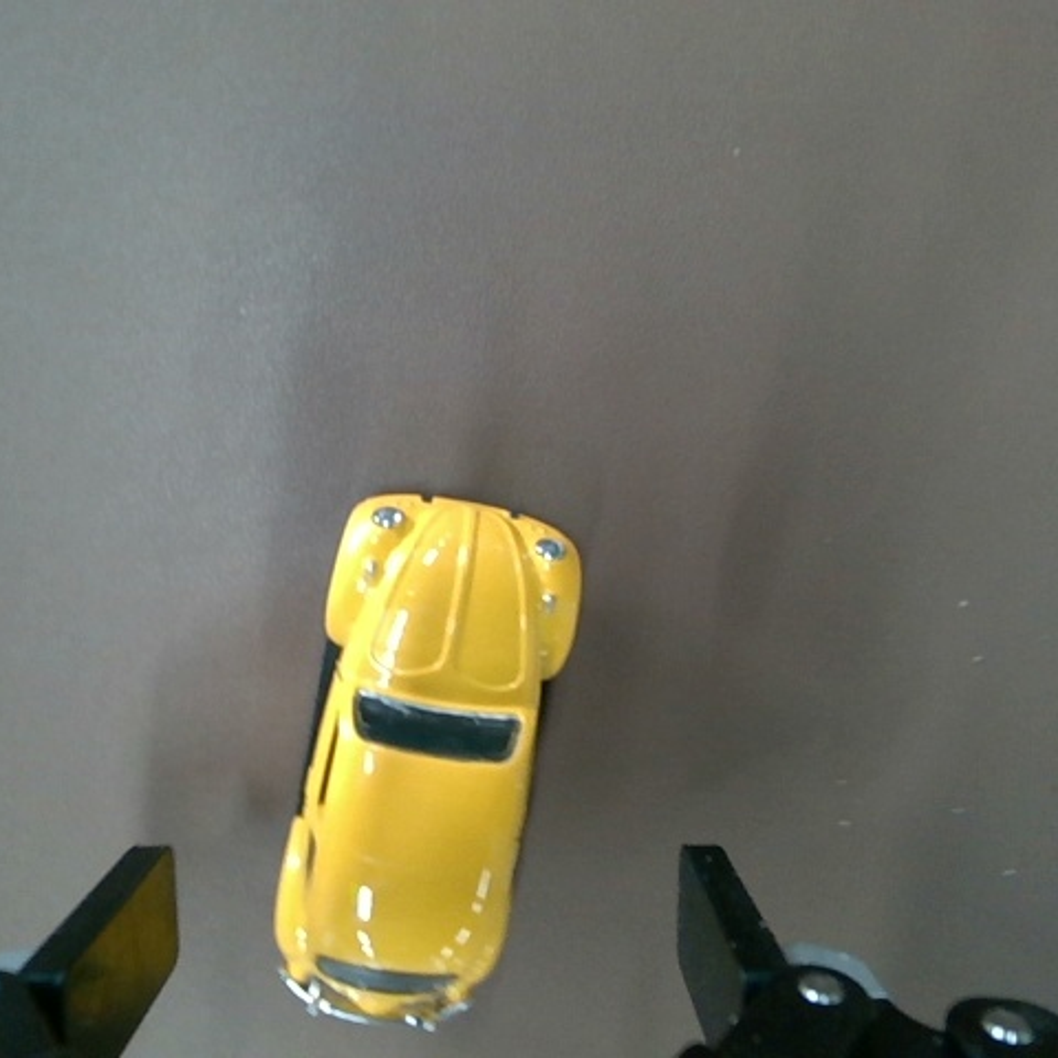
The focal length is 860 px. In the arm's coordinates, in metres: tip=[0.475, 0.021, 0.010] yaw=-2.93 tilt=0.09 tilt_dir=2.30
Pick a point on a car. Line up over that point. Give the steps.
Car: pixel (426, 752)
Where the gripper would land: (429, 861)
Offset right in the image ~ 0.001 m
Offset up in the image ~ 0.026 m
Image right, in the arm's axes = (cos(yaw), sin(yaw)) = (cos(-2.93), sin(-2.93)) = (-0.978, -0.210)
Image up, in the arm's axes = (-sin(yaw), cos(yaw)) = (0.210, -0.978)
Move = offset right * image right + offset up * image up = 0.001 * (-0.978, -0.210) + 0.026 * (0.210, -0.978) = (0.004, -0.026) m
New position = tip + move = (0.475, 0.021) + (0.004, -0.026) = (0.479, -0.005) m
Length of the move = sqrt(0.004**2 + (-0.026)**2) = 0.026 m
Lined up before moving (within 0.02 m)? 0.026 >= 0.02, so no
